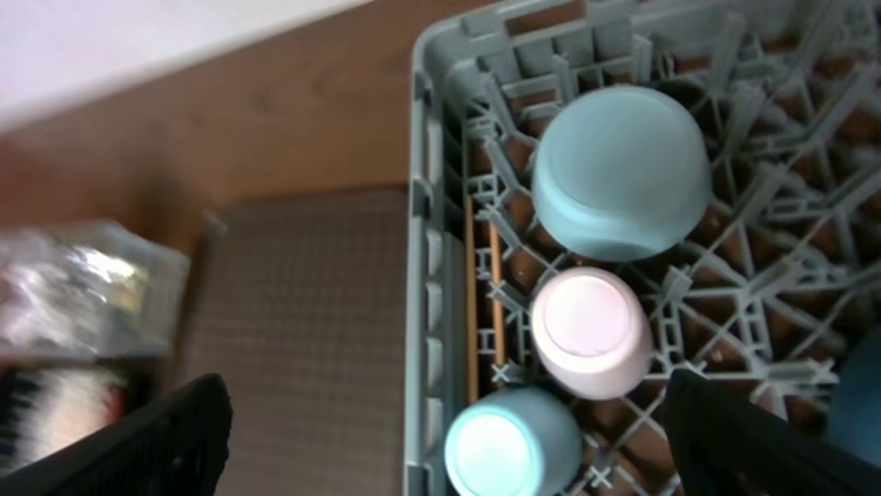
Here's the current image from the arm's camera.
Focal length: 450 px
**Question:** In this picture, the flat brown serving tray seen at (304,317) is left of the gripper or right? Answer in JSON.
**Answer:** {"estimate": "left"}

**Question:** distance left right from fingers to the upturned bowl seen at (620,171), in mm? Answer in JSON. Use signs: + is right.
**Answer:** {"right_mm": 111}

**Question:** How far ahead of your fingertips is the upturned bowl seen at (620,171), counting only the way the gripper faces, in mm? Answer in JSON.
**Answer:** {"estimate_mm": 195}

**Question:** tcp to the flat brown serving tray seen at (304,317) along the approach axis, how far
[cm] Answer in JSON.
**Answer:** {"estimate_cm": 30.1}

